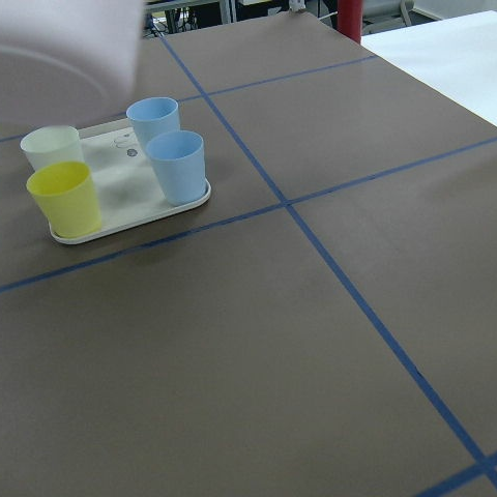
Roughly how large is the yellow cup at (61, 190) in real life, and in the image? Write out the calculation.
Actual span ~ 9.8 cm
Opposite edges: (53, 164), (77, 236)
Span in the image = sqrt((77 - 53)**2 + (236 - 164)**2) = 76 px
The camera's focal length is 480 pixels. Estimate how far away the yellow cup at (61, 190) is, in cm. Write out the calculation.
Distance from the camera = focal length * actual span / span in the image = 480 * 9.8 / 76 = 61.9 cm
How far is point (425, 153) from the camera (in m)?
0.75
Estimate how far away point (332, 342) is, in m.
0.49
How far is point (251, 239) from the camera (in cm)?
61.7
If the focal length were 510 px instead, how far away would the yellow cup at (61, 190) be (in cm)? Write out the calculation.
Distance from the camera = focal length * actual span / span in the image = 510 * 9.8 / 76 = 65.8 cm
